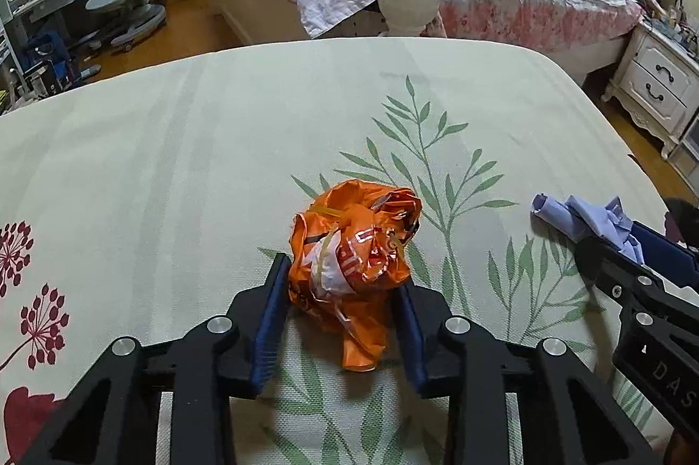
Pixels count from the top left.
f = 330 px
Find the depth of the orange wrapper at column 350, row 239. 9.1 centimeters
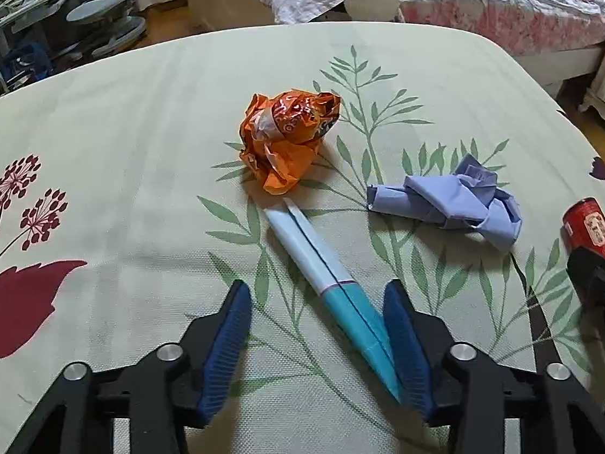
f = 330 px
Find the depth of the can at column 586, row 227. 12.5 centimeters
